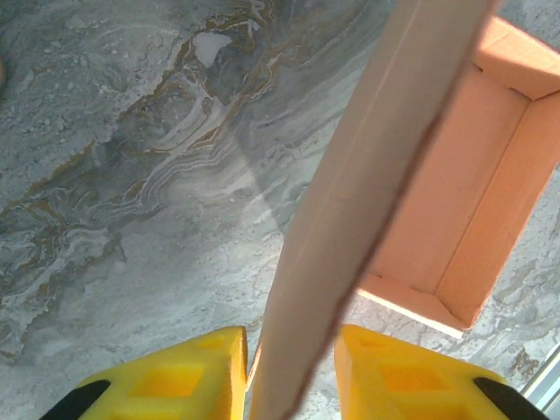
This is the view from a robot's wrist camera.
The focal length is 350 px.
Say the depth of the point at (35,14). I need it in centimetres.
The z-distance from the camera to the point at (35,14) is 19.9 cm.

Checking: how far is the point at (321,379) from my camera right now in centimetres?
The distance from the camera to the point at (321,379) is 22.2 cm.

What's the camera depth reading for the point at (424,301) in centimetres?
The distance from the camera to the point at (424,301) is 19.9 cm.

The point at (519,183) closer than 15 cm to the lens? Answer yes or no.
no

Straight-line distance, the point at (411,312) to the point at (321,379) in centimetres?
Measured in 3D, the distance from the point at (411,312) to the point at (321,379) is 8.2 cm.

